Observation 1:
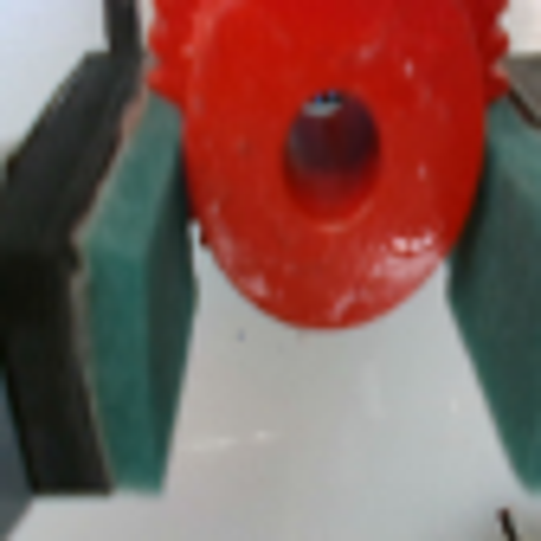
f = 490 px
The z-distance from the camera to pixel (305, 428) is 33.8 centimeters.
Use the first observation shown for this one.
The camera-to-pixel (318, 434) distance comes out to 34.0 centimeters.
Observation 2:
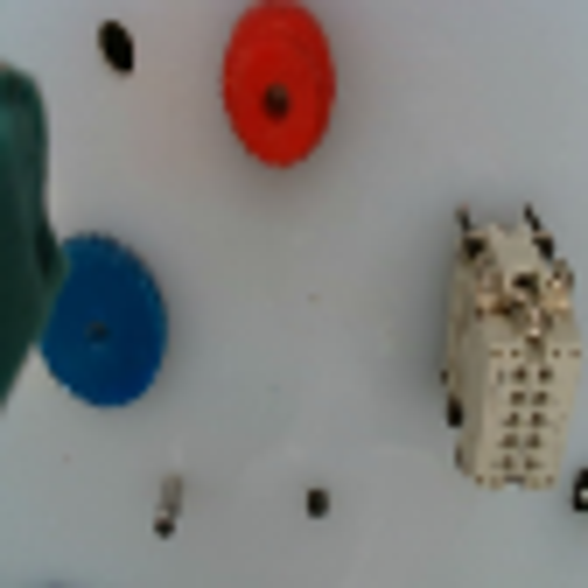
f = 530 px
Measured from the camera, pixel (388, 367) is 32.6 centimeters away.
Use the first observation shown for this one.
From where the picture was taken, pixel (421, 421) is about 34.1 centimeters away.
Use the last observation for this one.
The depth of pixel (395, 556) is 36.5 centimeters.
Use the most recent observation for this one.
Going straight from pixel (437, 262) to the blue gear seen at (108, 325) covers 20.0 centimeters.
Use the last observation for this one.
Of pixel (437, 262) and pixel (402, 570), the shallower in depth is pixel (437, 262).
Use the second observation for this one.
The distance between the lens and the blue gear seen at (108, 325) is 31.0 centimeters.
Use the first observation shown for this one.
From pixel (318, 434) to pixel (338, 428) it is 1.5 centimeters.
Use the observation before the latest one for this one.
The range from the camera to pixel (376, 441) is 34.2 centimeters.
